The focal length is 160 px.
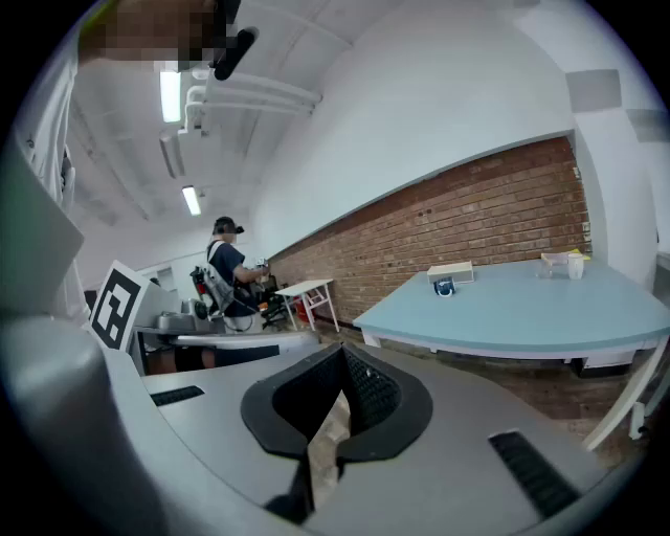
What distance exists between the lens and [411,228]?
1.164 meters

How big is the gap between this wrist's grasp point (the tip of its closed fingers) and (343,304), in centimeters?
200.6

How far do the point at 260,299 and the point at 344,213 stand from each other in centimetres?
252.2

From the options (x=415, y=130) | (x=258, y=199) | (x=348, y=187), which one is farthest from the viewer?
(x=258, y=199)

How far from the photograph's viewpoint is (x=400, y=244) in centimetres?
127.2

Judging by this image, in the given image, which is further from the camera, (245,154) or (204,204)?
(204,204)

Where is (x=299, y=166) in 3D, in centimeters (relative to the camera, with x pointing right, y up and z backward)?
(-54.1, 127.0, -181.9)

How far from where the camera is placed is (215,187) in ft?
8.834

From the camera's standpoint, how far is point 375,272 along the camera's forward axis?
1547 mm

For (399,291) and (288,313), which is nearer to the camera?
(399,291)

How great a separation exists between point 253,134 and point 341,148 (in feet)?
5.410

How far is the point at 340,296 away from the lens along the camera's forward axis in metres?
2.072

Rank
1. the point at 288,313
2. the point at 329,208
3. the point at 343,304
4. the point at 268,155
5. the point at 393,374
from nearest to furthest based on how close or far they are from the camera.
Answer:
the point at 393,374 < the point at 329,208 < the point at 343,304 < the point at 268,155 < the point at 288,313

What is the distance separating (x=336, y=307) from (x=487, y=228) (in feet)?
6.313

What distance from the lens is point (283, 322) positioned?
2902 millimetres

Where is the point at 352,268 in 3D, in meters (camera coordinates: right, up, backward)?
(0.118, -0.036, -1.778)

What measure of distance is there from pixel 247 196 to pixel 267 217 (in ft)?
3.903

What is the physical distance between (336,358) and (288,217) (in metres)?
2.550

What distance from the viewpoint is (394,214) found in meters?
1.243

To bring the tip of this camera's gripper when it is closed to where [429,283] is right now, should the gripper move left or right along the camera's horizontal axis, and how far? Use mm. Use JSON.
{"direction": "right", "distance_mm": 504}

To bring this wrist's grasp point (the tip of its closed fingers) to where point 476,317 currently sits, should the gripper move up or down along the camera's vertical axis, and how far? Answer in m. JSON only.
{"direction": "down", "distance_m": 0.119}

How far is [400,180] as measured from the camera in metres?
0.997

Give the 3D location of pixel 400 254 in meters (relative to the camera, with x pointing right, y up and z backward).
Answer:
(0.497, 0.088, -1.298)

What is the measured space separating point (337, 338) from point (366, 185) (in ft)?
5.817

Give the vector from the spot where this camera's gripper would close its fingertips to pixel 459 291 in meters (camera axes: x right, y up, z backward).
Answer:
(0.552, -0.069, -0.529)

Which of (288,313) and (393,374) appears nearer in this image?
(393,374)

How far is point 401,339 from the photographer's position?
0.521 metres
